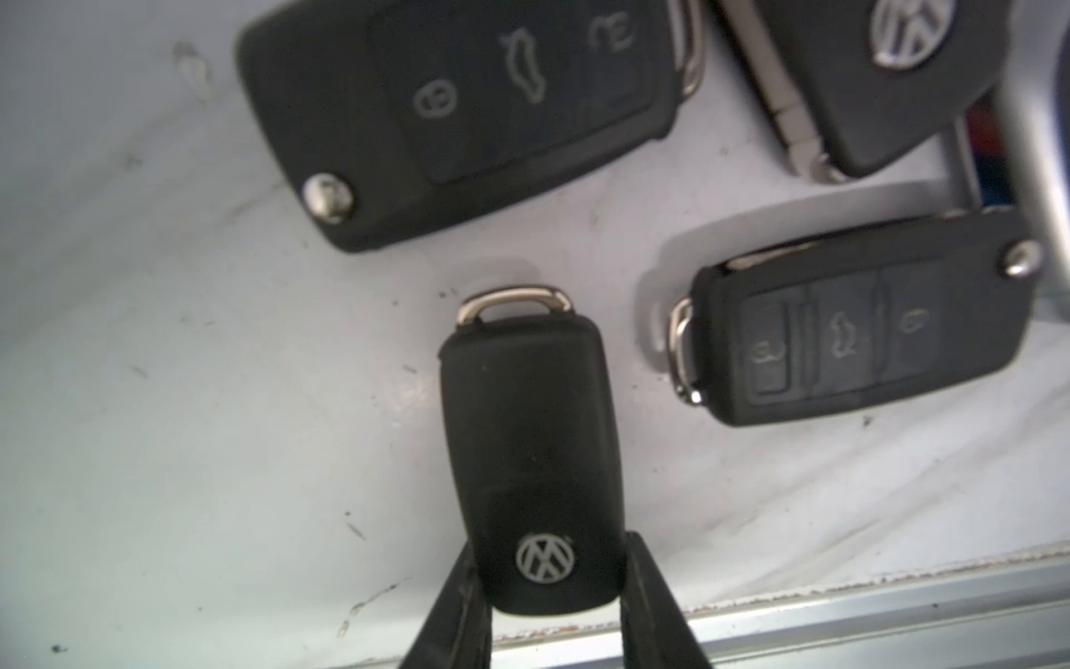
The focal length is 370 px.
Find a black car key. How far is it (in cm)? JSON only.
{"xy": [856, 319], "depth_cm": 6.7}
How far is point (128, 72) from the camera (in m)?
0.06
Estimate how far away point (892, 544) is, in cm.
10.4
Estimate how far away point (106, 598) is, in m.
0.09
